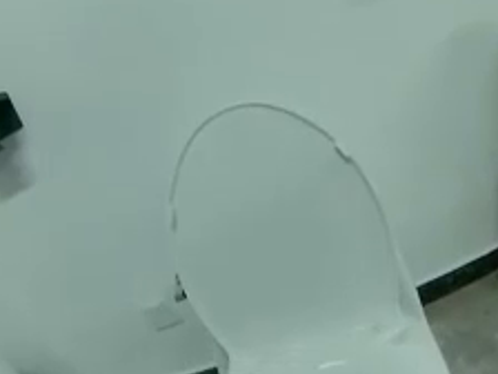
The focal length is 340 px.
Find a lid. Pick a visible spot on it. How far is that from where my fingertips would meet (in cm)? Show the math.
Where the fingertips would meet: pixel (227, 371), depth ≈ 10.7 cm
Lid: pixel (283, 239), depth ≈ 53.5 cm
Forward = object depth - fingertip depth = 53.5 - 10.7 = 42.8 cm
Right of the fingertips ≈ 6.3 cm
Down from the fingertips ≈ -1.1 cm
Straight-line distance = sqrt(forward^2 + right^2 + down^2) = sqrt(42.8^2 + 6.3^2 + (-1.1)^2) = 43.3 cm
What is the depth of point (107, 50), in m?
0.713
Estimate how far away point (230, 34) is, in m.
0.720
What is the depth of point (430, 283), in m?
0.990
